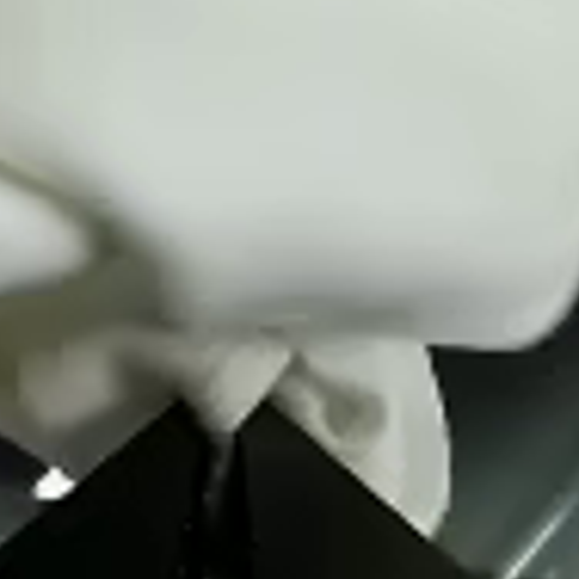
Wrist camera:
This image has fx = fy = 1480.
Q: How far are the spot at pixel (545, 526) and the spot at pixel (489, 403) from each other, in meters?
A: Approx. 0.046 m
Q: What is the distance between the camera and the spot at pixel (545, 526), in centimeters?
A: Approx. 38.5 cm
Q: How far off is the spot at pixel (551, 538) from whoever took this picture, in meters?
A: Approx. 0.387 m
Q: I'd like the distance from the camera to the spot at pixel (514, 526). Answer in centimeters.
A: Approx. 37.7 cm
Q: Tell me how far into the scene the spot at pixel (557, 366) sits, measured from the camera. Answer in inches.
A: Approx. 14.7 in
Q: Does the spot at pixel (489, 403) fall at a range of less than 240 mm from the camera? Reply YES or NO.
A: NO
